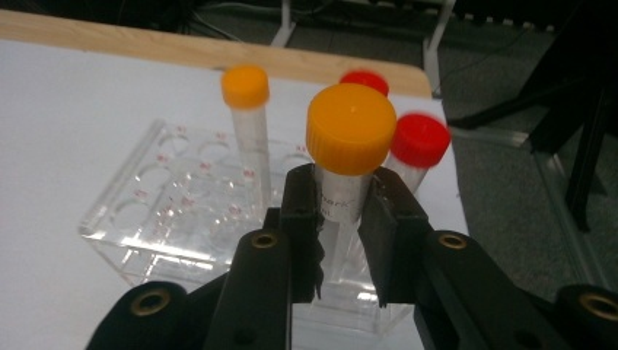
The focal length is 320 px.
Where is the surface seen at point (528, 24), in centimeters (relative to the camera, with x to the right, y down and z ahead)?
(125.8, -86.0, 179.8)

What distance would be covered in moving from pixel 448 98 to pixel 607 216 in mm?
684

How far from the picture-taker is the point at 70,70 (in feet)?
1.090

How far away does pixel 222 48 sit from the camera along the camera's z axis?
1.352 feet

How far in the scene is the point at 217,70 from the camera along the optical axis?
348 millimetres

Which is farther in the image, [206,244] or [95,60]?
[95,60]

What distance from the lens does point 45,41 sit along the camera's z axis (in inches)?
15.67

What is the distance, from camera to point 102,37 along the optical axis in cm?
41.4

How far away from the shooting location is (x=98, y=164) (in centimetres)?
25.5

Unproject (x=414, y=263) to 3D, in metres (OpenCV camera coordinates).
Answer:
(0.025, 0.021, 0.076)

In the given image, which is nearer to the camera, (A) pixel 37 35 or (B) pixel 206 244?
(B) pixel 206 244

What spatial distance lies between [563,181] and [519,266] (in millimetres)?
422

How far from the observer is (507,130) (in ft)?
4.100

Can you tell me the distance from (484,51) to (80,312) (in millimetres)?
1952

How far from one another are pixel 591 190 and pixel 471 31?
111.5 cm

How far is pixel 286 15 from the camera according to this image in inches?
61.30

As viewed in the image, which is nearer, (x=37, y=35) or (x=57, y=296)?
(x=57, y=296)

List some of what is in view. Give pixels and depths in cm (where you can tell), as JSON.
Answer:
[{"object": "red-capped tube", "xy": [417, 142], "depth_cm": 11.1}, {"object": "clear rack", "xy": [182, 219]}, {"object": "orange-capped tube", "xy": [349, 156]}]
